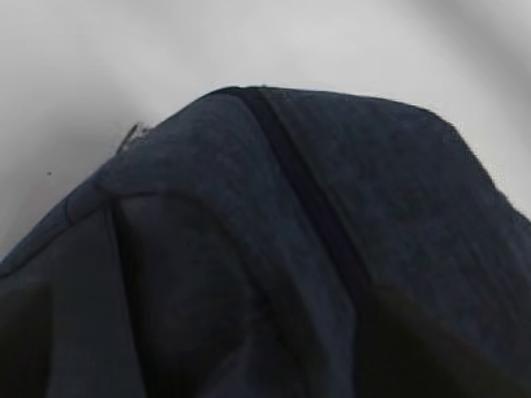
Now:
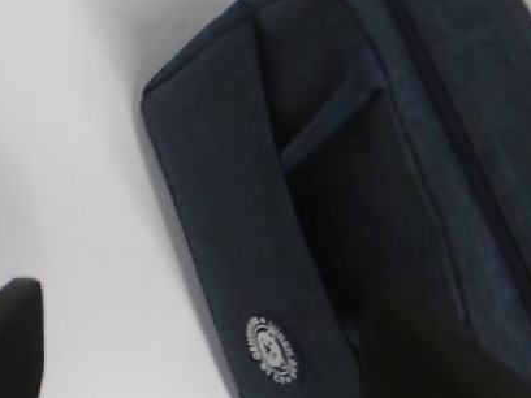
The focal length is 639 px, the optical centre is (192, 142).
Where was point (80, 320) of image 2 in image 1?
out of view
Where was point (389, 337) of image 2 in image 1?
on the gripper
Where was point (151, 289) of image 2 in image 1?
out of view
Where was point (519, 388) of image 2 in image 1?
on the gripper
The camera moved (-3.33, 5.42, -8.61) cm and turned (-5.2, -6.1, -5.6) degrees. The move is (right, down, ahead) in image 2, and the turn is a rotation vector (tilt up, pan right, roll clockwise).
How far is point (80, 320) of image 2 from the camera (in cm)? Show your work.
In image 1: out of view, so can't triangulate
Depth ≈ 37.4 cm
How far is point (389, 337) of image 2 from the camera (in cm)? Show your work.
In image 1: it moves with the camera, so can't triangulate
Depth ≈ 10.5 cm
